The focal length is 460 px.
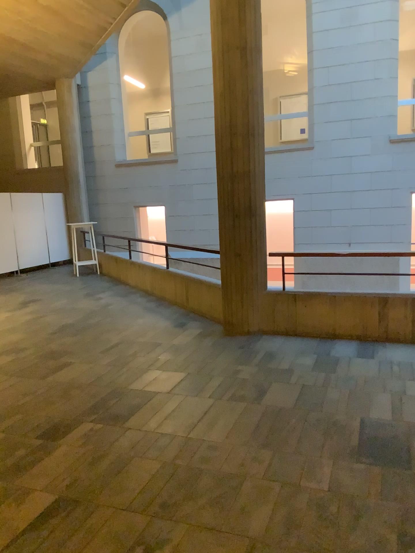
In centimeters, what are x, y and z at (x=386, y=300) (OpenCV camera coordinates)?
(190, 31, 484)

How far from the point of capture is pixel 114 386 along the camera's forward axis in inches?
151

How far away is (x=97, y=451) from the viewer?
2.86 metres

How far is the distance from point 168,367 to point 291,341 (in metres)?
1.41

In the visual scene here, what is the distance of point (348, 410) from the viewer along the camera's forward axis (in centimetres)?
324

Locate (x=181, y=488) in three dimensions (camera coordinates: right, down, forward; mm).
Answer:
(-134, 1166, 2455)

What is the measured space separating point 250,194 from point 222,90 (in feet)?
3.86

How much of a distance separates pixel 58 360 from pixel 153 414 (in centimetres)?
163

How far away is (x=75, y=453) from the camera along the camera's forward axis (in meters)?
2.84

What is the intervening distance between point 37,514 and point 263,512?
1.14 m

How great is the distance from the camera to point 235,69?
486cm

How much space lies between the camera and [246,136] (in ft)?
16.0

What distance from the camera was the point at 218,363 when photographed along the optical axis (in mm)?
4324

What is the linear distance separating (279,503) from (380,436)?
37.0 inches

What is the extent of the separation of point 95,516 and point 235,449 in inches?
36.1

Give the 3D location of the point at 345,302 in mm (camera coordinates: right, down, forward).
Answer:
(1516, 349, 4992)

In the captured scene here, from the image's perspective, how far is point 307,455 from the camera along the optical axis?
2.70 meters

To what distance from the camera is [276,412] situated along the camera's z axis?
3.26m
